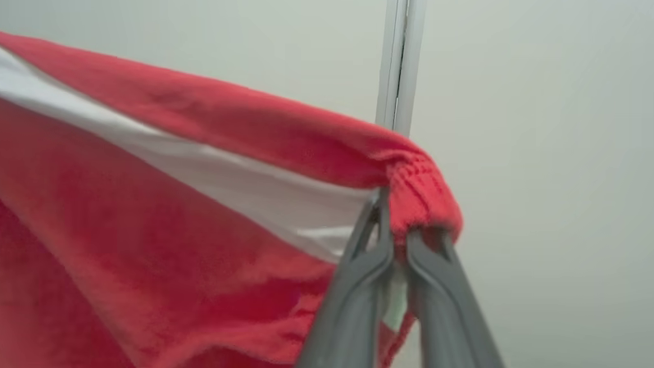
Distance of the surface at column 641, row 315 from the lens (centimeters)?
approx. 62.4 cm
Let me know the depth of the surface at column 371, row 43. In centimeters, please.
approx. 74.4 cm
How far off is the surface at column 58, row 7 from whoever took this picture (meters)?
approx. 0.992 m
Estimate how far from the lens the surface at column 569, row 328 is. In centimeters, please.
approx. 68.0 cm
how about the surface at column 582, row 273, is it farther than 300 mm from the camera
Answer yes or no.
yes
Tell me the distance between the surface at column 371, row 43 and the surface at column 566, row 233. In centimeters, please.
approx. 50.3 cm
